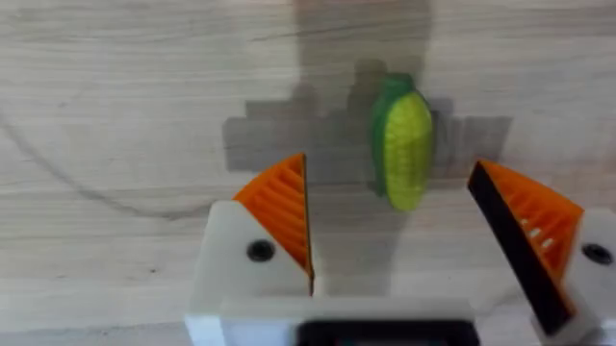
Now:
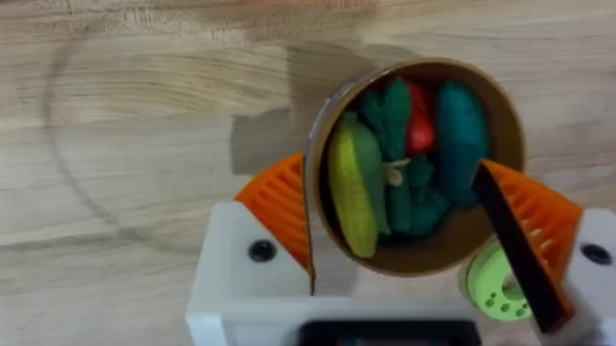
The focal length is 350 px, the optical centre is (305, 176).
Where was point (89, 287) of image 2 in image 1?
[189, 33]
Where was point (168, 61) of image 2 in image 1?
out of view
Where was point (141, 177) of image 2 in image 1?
out of view
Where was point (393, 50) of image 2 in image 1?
out of view
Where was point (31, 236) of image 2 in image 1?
out of view
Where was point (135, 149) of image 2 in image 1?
out of view
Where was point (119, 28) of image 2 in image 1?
out of view
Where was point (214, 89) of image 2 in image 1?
out of view
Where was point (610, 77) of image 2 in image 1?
out of view
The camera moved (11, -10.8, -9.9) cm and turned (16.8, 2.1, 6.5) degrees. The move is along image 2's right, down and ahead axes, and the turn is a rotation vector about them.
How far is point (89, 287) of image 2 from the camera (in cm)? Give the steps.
Match in image 1: (189, 33)
Lens distortion: small
Without the rotation = (189, 33) rotated by (-16.8, -2.1, -6.5) degrees = (174, 155)
Shift in y = 155 − 287 = -132 px
Pixels from centre = 155 − 176 = -21 px
Depth = (focal length × move down − pixels from centre × move ahead) / shift = (350 × (-10.8) − (-21) × (-9.9)) / (-132) = (-3780 − 207.9) / (-132) = -3987.9 / (-132) = 30.2 cm
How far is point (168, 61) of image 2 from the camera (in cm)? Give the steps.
Match in image 1: out of view, so can't triangulate
Depth ≈ 28.3 cm
